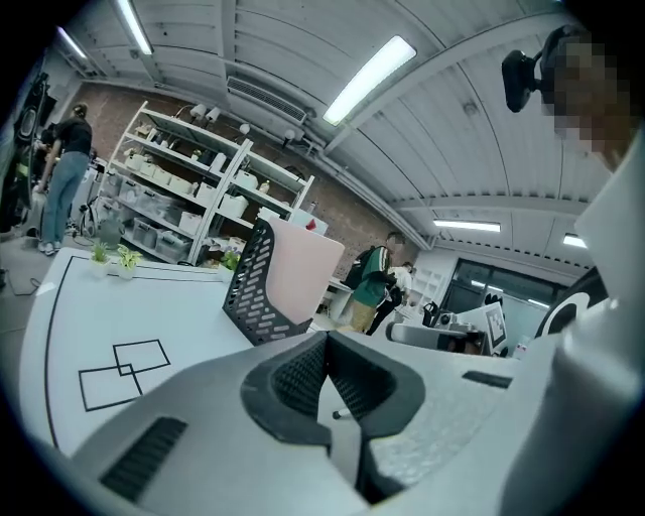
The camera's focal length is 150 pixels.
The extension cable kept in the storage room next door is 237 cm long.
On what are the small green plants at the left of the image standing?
On the white tabletop

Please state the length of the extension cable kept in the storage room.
237 cm

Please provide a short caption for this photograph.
Gripper's view of a busy workshop

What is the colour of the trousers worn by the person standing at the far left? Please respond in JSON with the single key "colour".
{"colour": "blue"}

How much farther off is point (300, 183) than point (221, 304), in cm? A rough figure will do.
162 centimeters.

